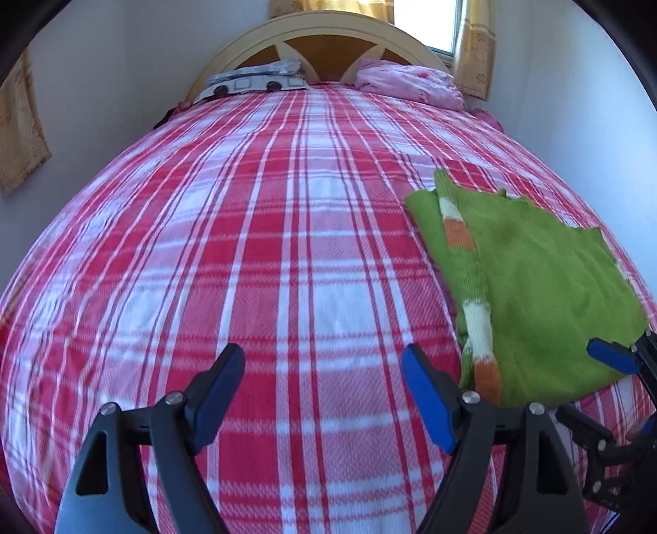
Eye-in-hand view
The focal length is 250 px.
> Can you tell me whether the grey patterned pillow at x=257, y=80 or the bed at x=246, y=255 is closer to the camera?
The bed is closer.
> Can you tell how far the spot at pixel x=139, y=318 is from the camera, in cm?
The depth is 16.1 centimeters.
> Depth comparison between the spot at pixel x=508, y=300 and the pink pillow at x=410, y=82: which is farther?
The pink pillow at x=410, y=82 sits farther back.
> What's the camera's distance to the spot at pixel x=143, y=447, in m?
0.098 meters.
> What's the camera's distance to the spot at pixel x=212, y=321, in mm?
The depth is 164 millimeters.
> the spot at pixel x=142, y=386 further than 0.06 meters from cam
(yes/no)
Yes
